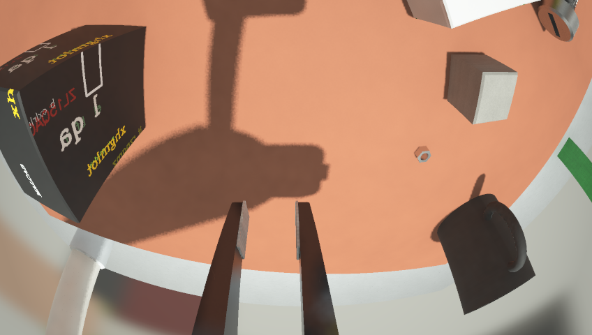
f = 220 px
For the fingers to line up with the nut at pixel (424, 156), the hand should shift 10.2 centimetres right.
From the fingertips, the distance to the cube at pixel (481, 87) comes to 12.3 centimetres.
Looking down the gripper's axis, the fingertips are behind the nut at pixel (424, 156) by 2.9 centimetres.
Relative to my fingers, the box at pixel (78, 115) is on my left.
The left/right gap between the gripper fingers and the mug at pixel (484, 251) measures 18.2 centimetres right.
